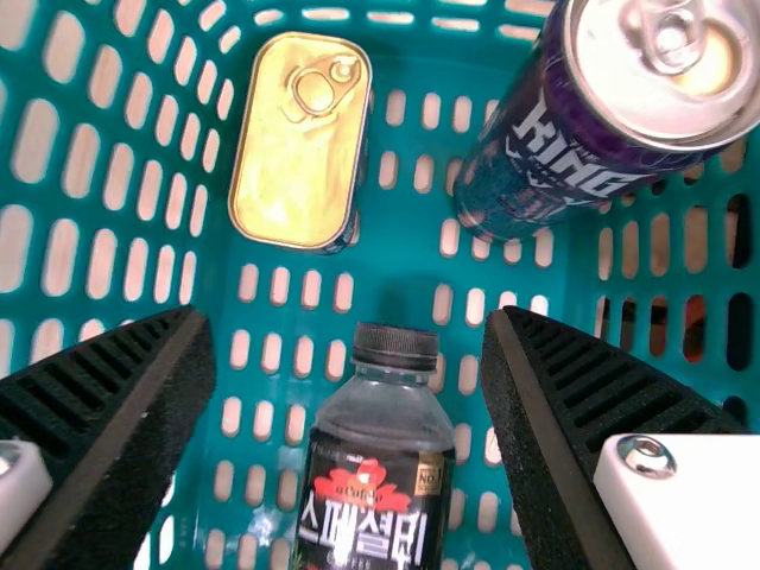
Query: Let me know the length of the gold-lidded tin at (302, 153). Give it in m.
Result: About 0.101 meters.
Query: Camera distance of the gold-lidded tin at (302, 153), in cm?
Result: Depth: 21.4 centimeters.
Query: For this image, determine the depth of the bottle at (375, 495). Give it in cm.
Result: 18.3 centimeters or so.
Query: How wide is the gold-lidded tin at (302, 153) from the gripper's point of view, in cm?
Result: Approximately 5.8 centimeters.
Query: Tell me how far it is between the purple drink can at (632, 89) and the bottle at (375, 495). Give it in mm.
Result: I'd say 163 millimeters.
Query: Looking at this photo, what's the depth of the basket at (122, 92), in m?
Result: Looks like 0.173 meters.
